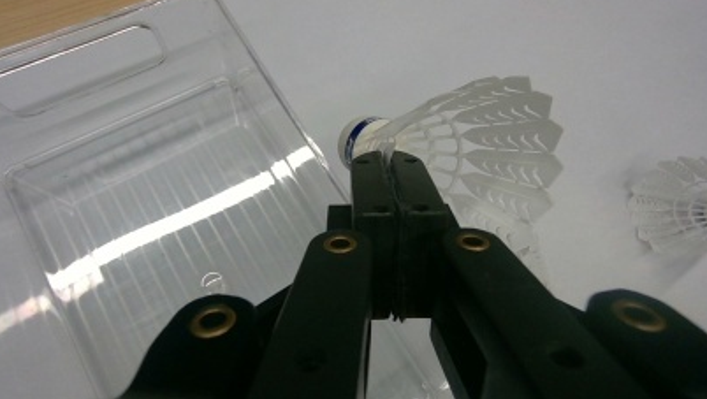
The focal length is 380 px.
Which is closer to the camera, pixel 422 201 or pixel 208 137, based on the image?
pixel 422 201

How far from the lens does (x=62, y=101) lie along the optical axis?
251mm

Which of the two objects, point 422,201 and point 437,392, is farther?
point 437,392

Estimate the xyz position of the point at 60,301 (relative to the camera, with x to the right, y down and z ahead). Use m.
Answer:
(-0.163, 0.057, 0.213)

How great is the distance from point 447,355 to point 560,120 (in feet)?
0.909

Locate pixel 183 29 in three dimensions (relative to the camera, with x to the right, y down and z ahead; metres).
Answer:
(-0.125, -0.126, 0.281)

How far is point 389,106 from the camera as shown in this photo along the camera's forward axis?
280 mm

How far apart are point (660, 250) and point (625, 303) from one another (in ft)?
0.882

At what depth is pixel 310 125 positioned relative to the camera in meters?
0.267

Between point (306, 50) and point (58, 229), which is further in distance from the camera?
point (306, 50)

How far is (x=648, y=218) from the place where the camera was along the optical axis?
0.273m

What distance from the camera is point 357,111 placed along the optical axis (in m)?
0.276

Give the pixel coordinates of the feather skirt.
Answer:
[484, 132]

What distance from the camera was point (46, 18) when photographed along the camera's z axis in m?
0.272

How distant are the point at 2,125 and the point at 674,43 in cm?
53.2

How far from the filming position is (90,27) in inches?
10.75

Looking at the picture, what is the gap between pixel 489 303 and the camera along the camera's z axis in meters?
0.061

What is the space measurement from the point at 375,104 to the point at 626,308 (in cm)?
23.6
